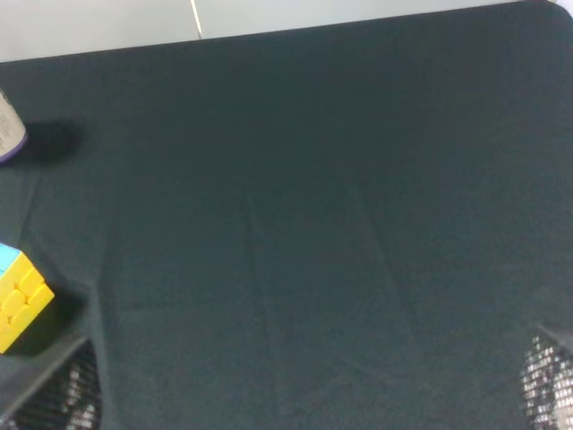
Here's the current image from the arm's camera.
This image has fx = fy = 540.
What's the z-distance of the spot at (455, 336) from the camera? 38.6 cm
How far is the spot at (172, 186) from where the picture was taken? 48.7 cm
From the camera, how far is the spot at (410, 73)? 58.1 cm
what depth is the spot at (175, 98) at 56.7 cm
What's the depth of the spot at (379, 164) in this frame? 49.6 cm
What is the distance between the spot at (455, 336) and the spot at (175, 98), measured point to point? 36.0 cm
How distant is the spot at (277, 113) from the spot at (410, 73)? 15.3 cm
I want to know how far the spot at (375, 43) is from the camera. 61.9 cm
